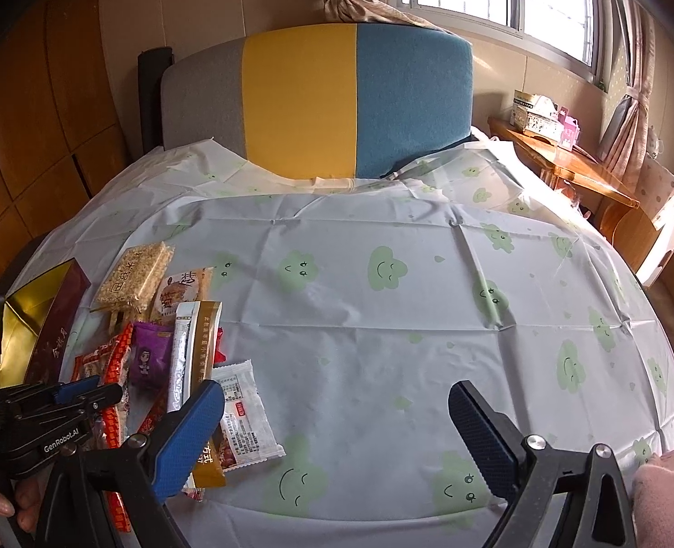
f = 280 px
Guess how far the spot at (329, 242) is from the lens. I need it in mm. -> 345
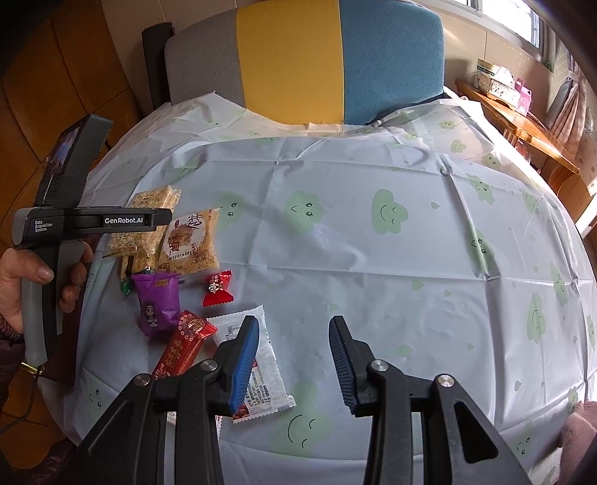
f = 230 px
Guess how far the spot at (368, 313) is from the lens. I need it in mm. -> 189
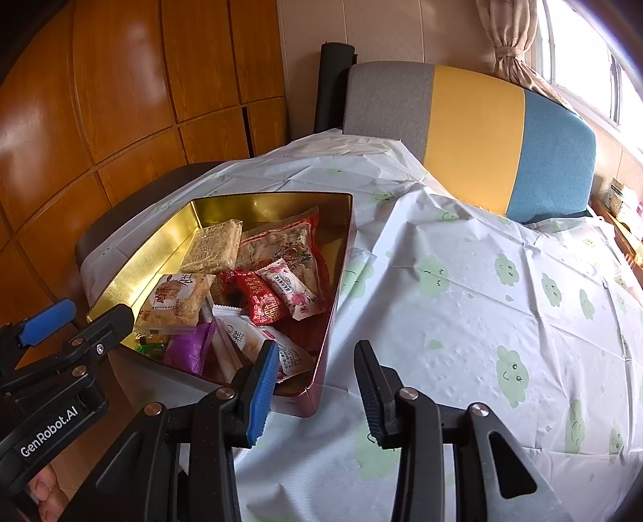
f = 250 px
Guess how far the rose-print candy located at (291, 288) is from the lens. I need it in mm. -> 219
